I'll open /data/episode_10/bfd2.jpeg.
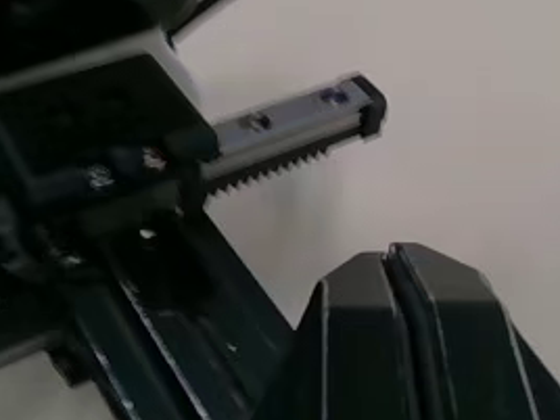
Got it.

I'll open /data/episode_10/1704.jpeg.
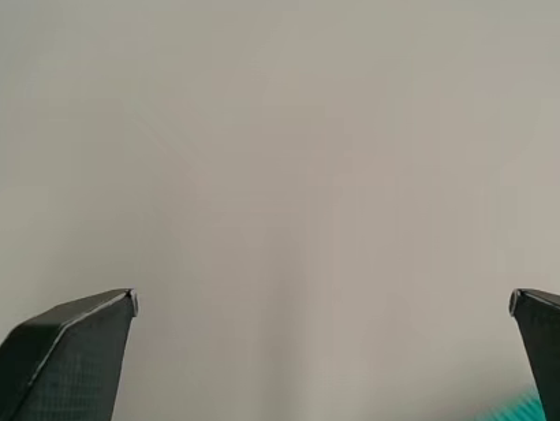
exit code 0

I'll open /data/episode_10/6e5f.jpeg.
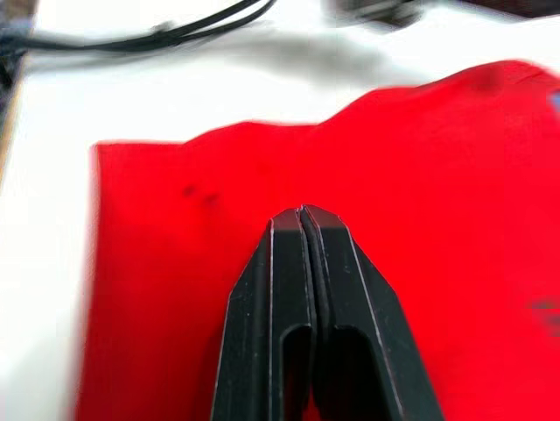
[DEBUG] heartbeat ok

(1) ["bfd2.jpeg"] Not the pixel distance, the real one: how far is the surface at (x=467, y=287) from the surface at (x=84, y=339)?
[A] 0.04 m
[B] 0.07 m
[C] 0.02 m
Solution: [B]
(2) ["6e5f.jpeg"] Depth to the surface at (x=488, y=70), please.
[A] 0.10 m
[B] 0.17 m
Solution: [B]
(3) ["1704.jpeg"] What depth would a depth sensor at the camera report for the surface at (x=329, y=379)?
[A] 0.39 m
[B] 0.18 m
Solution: [B]
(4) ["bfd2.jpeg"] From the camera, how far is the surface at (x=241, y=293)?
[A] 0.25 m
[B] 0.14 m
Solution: [B]
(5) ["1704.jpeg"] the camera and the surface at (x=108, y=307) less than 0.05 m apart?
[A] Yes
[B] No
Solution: [B]
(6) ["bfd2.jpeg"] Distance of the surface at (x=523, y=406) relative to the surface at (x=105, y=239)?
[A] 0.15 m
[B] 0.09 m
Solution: [B]
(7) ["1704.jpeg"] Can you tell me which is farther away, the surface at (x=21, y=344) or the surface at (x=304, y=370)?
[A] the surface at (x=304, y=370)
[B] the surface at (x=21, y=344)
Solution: [A]
